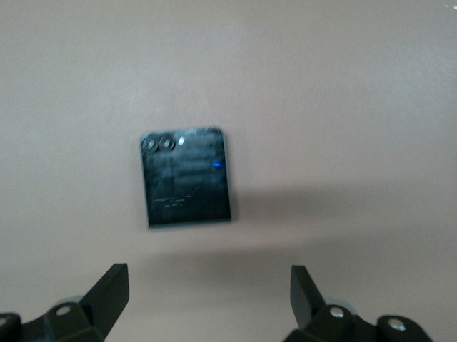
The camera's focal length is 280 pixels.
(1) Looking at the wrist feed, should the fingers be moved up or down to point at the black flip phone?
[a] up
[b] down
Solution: a
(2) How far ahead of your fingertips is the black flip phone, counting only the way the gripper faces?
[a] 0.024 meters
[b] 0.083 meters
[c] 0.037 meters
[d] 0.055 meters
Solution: b
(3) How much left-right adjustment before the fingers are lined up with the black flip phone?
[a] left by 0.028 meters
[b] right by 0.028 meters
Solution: a
